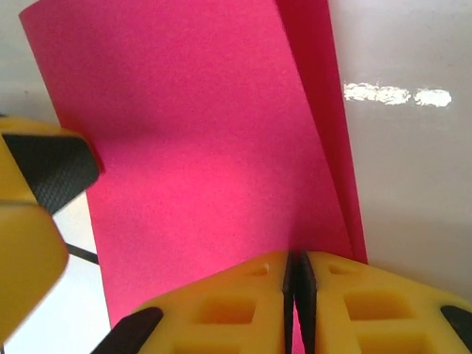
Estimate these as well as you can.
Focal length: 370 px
Q1. Distance the end effector must still advance to come level with the paper seen at (180, 100)?
A1. 22 mm.

Q2. Lateral offset direction of the paper seen at (180, 100) relative to the TCP: left or right?
A2. Left.

Q3. Determine, in the wrist camera frame, whether the TCP must shift up or down to point straight at the paper seen at (180, 100).
A3. Up.

